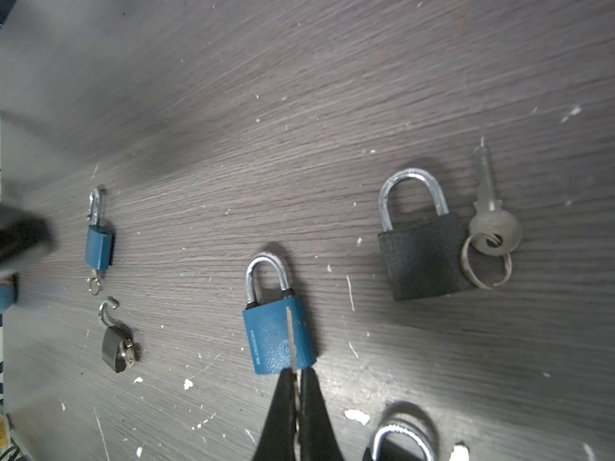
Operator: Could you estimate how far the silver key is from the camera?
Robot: around 0.097 m
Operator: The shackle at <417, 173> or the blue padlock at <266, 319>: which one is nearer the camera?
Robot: the shackle
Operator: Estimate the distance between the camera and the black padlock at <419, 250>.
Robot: around 0.103 m
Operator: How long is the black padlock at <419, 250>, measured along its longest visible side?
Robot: around 0.049 m
